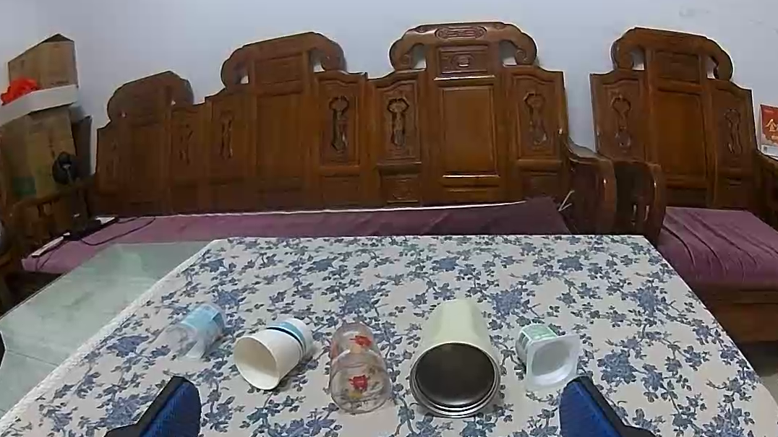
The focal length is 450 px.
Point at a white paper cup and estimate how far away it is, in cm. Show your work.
Position in the image: (267, 353)
Opposite edges: (263, 328), (286, 375)
Size in the image = sqrt((286 - 263)^2 + (375 - 328)^2) = 52 px
Actual size ≈ 6.1 cm
Distance = focal length * actual size / size in the image = 450 * 6.1 / 52 = 52.8 cm
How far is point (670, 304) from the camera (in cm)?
58.2
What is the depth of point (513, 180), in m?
1.47
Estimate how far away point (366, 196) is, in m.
1.61
